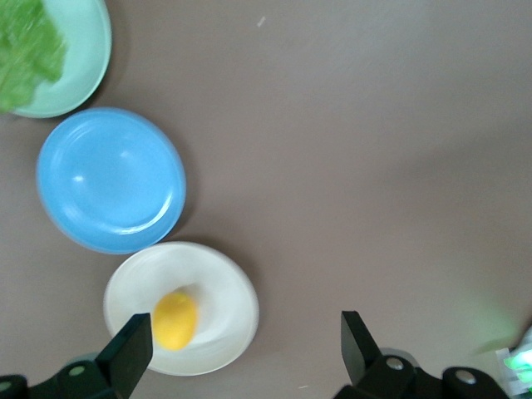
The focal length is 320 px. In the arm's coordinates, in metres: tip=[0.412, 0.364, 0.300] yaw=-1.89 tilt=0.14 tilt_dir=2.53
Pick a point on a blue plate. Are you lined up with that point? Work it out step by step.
Blue plate: pixel (111, 186)
Where the gripper would land: (266, 190)
Gap right in the picture ≈ -0.216 m
Gap up in the picture ≈ 0.010 m
Picture right, in the arm's axes = (cos(yaw), sin(yaw)) = (cos(-1.89), sin(-1.89)) = (-0.314, -0.949)
Picture up, in the arm's axes = (-sin(yaw), cos(yaw)) = (0.949, -0.314)
Move = gap right × picture right + gap up × picture up = -0.216 × (-0.314, -0.949) + 0.010 × (0.949, -0.314) = (0.077, 0.202) m
New position = tip + move = (0.412, 0.364) + (0.077, 0.202) = (0.489, 0.566) m
Length of the move = √(0.077² + 0.202²) = 0.216 m
Lined up (within 0.02 m)? 0.216 ≥ 0.02, so no
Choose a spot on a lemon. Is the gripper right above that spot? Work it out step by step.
Lemon: pixel (174, 319)
Where the gripper would land: (266, 190)
Gap right in the picture ≈ -0.125 m
Gap up in the picture ≈ -0.164 m
Picture right, in the arm's axes = (cos(yaw), sin(yaw)) = (cos(-1.89), sin(-1.89)) = (-0.314, -0.949)
Picture up, in the arm's axes = (-sin(yaw), cos(yaw)) = (0.949, -0.314)
Move = gap right × picture right + gap up × picture up = -0.125 × (-0.314, -0.949) + (-0.164) × (0.949, -0.314) = (-0.116, 0.170) m
New position = tip + move = (0.412, 0.364) + (-0.116, 0.170) = (0.296, 0.534) m
Length of the move = √((-0.116)² + 0.170²) = 0.206 m
Lined up (within 0.02 m)? 0.206 ≥ 0.02, so no
